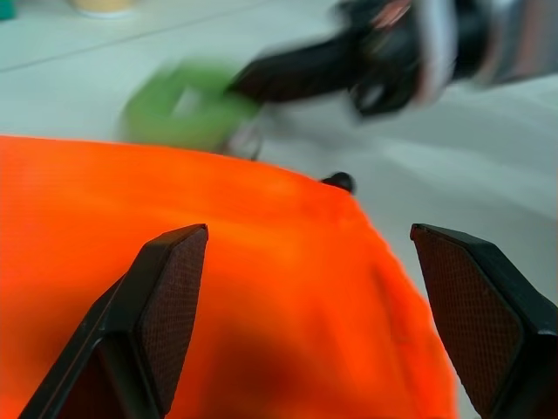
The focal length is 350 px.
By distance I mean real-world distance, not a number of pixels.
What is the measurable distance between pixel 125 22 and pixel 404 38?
0.311 metres

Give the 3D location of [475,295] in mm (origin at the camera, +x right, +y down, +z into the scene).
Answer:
(41, 18, 71)

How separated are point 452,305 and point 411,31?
0.452 ft

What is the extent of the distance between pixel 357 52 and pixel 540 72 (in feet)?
0.319

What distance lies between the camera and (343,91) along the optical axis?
193 mm

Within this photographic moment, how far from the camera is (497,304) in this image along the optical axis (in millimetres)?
64

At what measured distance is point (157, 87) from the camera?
23.3 centimetres

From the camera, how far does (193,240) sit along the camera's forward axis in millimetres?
89

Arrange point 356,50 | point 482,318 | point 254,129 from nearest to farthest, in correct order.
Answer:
point 482,318 < point 356,50 < point 254,129

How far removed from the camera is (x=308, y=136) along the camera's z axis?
243mm

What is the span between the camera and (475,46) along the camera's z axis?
173mm

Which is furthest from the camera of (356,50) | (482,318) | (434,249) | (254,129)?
(254,129)

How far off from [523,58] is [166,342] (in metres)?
0.208

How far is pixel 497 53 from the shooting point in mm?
174

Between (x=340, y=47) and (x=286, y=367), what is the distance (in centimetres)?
15.4

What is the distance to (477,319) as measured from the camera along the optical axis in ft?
0.229

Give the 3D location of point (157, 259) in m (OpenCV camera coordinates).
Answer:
(-0.026, 0.010, 0.074)

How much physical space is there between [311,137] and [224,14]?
0.836 feet

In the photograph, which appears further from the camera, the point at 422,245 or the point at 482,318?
the point at 422,245

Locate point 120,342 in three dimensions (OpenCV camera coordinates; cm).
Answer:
(-2.7, 2.3, 5.9)

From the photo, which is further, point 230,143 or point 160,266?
point 230,143

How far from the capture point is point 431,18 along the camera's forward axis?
6.26 inches

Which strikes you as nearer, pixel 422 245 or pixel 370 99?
pixel 422 245
